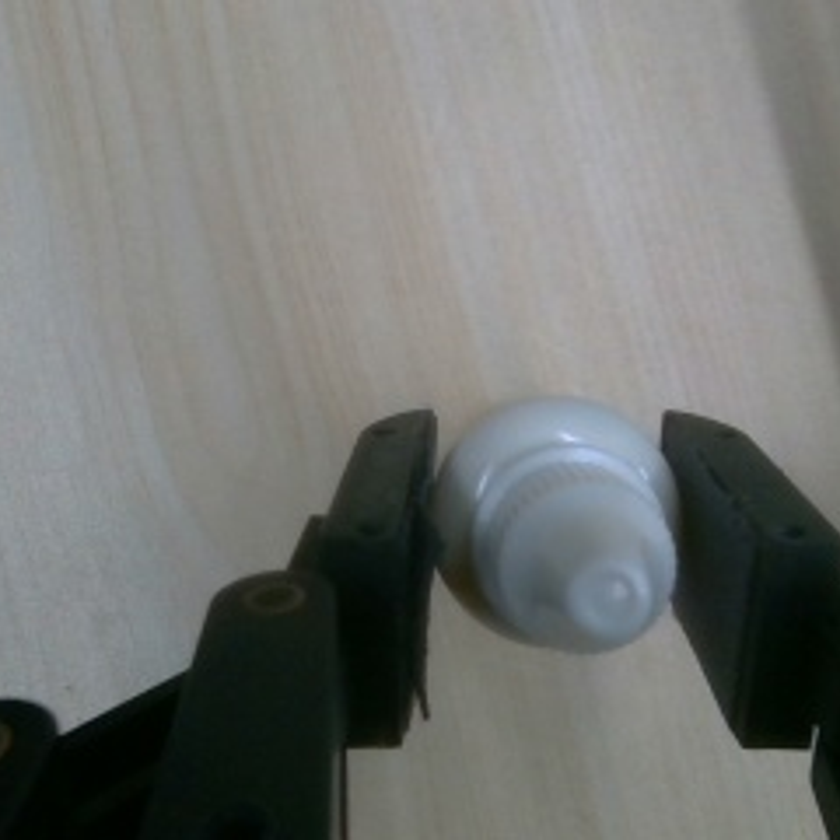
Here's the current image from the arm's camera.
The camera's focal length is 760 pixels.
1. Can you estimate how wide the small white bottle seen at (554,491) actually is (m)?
approx. 0.027 m
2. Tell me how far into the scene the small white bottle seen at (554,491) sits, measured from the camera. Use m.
approx. 0.080 m
